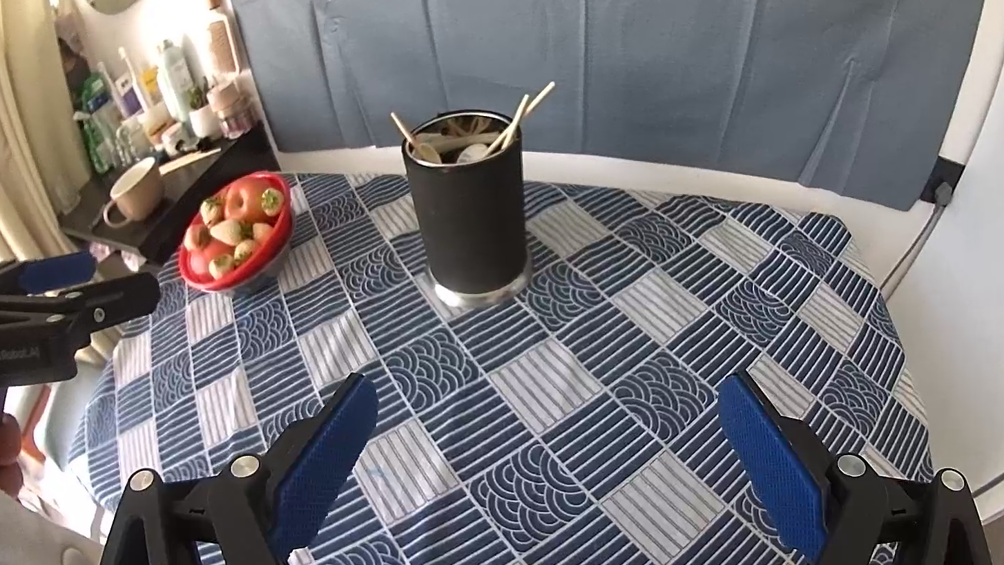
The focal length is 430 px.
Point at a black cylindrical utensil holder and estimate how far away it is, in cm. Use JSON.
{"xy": [468, 205], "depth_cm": 34.7}
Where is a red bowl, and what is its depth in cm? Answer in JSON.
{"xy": [284, 226], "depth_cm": 41.9}
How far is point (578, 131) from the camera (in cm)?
57.7
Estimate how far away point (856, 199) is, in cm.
54.0
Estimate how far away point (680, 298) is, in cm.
42.8
